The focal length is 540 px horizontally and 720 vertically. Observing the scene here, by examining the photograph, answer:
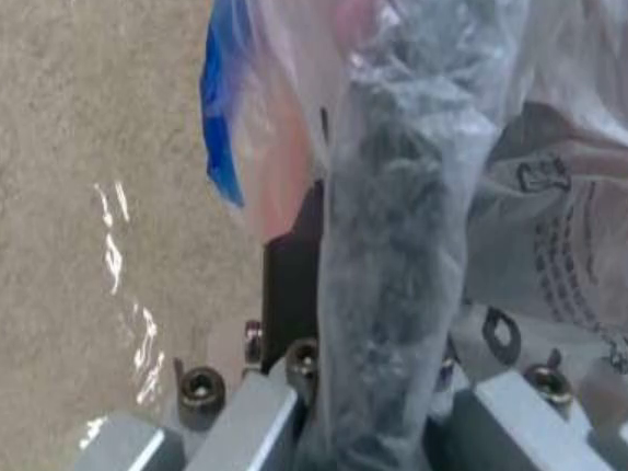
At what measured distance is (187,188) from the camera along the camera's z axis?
0.41 metres

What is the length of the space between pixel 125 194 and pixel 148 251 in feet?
0.12

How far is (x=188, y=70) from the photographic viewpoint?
0.42m

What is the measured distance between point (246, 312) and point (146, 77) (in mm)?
160

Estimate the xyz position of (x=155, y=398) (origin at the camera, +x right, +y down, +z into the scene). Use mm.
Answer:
(-114, 87, 381)

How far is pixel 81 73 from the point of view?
0.41 metres

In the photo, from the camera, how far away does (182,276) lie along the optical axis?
39.5 centimetres

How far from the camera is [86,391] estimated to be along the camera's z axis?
1.219ft

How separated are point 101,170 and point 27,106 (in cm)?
6.8

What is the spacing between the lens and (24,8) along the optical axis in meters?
0.41

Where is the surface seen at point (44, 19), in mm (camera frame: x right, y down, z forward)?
(-213, -128, 407)

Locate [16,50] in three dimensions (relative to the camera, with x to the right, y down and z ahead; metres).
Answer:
(-0.231, -0.108, 0.400)

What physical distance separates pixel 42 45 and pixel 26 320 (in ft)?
0.53

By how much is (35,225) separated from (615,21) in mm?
373

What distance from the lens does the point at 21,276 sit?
1.232ft

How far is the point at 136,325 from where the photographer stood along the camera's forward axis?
384mm

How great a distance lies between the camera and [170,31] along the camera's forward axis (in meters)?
0.42

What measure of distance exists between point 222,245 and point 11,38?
20.5cm
